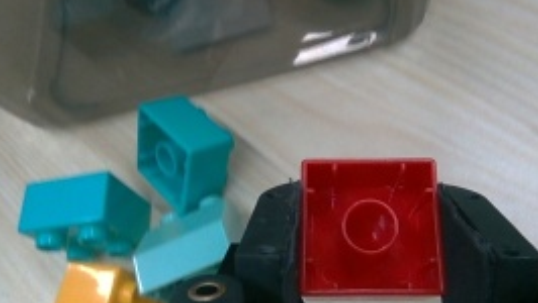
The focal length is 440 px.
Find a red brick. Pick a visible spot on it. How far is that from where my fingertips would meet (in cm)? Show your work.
Where the fingertips would meet: at (365, 215), depth ~ 11.2 cm
Red brick: at (369, 227), depth ~ 10.5 cm
Ahead = object depth - fingertip depth = 10.5 - 11.2 = -0.7 cm
Right of the fingertips ~ 0.0 cm
Down from the fingertips ~ 0.2 cm
Straight-line distance = sqrt(ahead**2 + right**2 + down**2) = sqrt((-0.7)**2 + 0.0**2 + 0.2**2) = 0.7 cm
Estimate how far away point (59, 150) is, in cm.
20.1
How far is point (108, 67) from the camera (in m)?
0.170
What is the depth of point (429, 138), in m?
0.180
